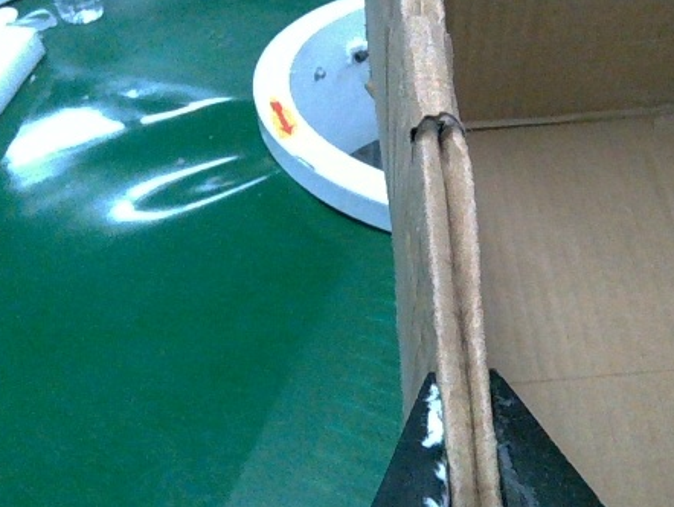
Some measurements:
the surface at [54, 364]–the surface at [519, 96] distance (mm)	391
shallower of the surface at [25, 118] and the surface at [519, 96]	surface at [519, 96]
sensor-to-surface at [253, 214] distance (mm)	606
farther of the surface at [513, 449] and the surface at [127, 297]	surface at [127, 297]
